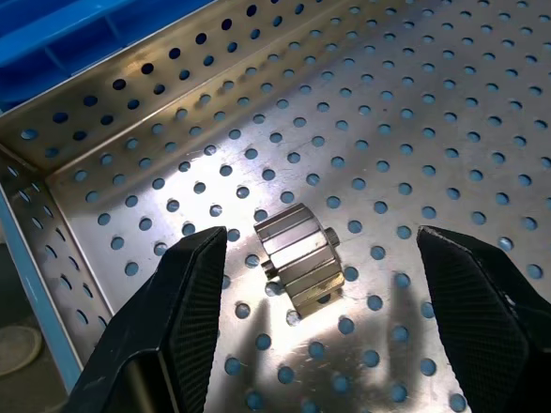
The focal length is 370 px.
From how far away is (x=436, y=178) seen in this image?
0.174 m

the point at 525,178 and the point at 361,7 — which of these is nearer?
the point at 525,178

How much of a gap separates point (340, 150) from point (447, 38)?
0.097 metres

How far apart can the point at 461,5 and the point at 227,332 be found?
0.734ft

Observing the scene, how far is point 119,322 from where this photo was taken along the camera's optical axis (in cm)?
6.5

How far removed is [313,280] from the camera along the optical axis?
0.462 feet

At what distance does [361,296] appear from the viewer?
0.507 ft

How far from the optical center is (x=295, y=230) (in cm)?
14.3

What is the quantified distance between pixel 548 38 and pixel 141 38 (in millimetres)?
218

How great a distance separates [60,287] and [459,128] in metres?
0.189

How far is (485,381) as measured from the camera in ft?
0.231

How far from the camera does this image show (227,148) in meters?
0.187

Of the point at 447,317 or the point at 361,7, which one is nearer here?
the point at 447,317

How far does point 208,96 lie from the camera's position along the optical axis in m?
0.200

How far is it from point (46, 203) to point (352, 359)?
150 mm

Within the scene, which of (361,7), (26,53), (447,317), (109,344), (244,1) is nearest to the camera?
(109,344)

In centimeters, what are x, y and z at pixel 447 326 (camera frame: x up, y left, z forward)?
(-2.9, -4.1, 8.8)

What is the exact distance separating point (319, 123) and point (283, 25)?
0.204 ft

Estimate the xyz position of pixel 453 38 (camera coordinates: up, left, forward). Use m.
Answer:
(0.095, -0.101, 0.206)

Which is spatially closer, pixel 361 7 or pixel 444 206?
pixel 444 206

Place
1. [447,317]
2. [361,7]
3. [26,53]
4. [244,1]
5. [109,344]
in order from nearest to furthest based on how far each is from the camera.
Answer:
[109,344] < [447,317] < [26,53] < [244,1] < [361,7]

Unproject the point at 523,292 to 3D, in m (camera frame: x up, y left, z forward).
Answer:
(-0.016, -0.046, 0.067)

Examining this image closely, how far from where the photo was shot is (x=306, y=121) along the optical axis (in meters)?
0.192
